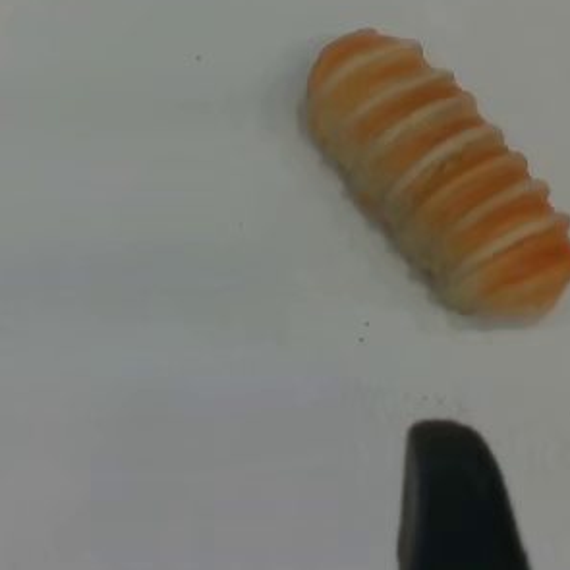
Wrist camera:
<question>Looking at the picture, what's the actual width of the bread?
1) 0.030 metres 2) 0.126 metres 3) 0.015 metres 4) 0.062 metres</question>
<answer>4</answer>
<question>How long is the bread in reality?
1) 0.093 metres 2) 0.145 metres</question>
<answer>2</answer>
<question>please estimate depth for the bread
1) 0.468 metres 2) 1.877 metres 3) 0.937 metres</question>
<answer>1</answer>
